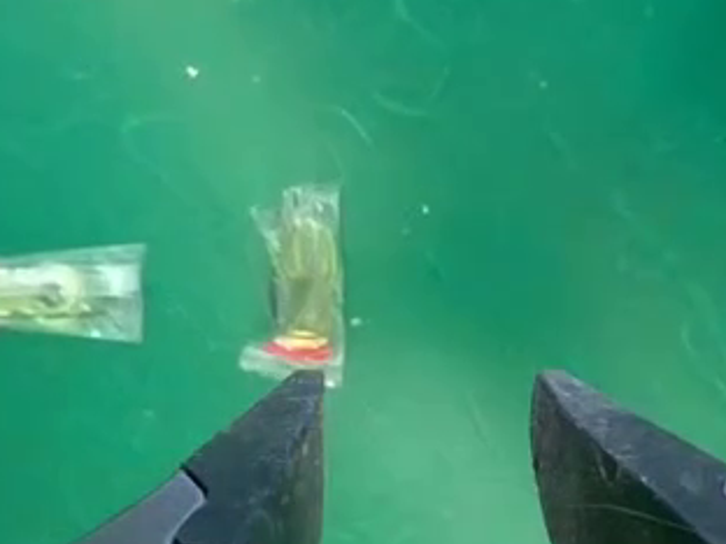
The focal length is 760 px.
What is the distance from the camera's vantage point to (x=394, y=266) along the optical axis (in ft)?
0.933

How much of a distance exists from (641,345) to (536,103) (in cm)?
9.7

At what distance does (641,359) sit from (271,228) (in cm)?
14.6

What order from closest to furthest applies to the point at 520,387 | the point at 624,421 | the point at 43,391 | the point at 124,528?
the point at 124,528
the point at 624,421
the point at 520,387
the point at 43,391

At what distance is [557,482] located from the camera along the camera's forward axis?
0.096 metres

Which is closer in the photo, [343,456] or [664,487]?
[664,487]

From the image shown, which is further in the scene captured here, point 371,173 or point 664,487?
point 371,173

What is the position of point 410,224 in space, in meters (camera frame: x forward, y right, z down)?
(0.283, 0.018, -0.018)

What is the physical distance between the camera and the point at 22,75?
29.8 centimetres

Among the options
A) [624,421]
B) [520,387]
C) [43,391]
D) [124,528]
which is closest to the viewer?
[124,528]

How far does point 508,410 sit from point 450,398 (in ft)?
0.072

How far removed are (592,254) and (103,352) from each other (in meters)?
0.190

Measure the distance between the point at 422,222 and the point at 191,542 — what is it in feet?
0.749

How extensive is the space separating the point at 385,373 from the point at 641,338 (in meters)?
0.095

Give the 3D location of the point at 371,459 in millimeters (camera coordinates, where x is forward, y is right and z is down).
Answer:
(288, 3, 71)

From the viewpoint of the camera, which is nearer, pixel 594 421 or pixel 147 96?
pixel 594 421

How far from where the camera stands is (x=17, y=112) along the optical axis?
0.982 feet

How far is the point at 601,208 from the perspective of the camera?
0.276 metres

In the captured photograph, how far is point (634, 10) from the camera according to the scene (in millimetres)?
272

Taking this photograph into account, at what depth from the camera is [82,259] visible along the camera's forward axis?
0.296 metres

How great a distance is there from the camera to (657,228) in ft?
0.898

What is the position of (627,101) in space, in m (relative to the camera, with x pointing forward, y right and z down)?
(0.274, 0.096, -0.062)

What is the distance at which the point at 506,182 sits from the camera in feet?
0.916
